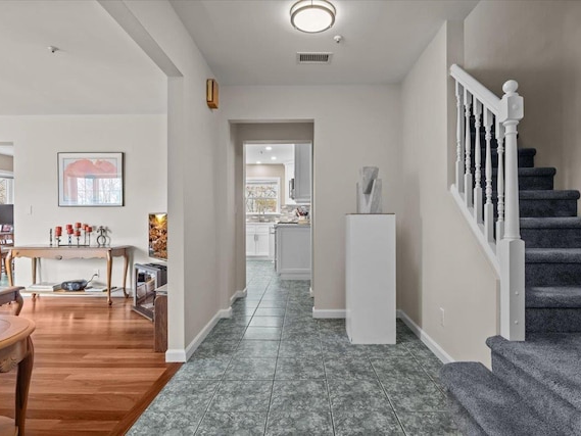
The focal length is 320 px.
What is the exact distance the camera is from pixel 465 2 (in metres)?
2.22

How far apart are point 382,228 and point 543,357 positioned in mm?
1601

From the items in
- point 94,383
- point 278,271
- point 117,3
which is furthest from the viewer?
point 278,271

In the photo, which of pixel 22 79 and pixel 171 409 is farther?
pixel 22 79

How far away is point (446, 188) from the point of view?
7.77ft

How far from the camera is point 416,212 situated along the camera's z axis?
120 inches

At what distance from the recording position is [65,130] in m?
4.65

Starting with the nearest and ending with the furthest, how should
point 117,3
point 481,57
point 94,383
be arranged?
point 117,3
point 94,383
point 481,57

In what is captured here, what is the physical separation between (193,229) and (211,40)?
160 cm

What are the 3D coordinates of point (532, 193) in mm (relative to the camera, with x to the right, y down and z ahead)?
(1723, -174, 2218)

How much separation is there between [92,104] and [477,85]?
4.43m

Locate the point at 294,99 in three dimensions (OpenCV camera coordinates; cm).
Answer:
(5, -132, 354)

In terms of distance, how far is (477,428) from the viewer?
126cm

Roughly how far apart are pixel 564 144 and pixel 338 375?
2.41m

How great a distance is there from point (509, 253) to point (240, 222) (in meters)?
3.38

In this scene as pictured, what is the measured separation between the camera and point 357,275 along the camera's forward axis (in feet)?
9.20

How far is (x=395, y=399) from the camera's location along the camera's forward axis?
1.89 meters

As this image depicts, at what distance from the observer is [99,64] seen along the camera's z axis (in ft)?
10.3

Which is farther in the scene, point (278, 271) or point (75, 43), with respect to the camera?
point (278, 271)

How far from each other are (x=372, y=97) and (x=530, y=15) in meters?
1.47

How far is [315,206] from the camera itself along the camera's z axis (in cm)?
356

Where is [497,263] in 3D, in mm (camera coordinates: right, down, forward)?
(1106, 245, 1666)

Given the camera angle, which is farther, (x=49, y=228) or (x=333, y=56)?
(x=49, y=228)
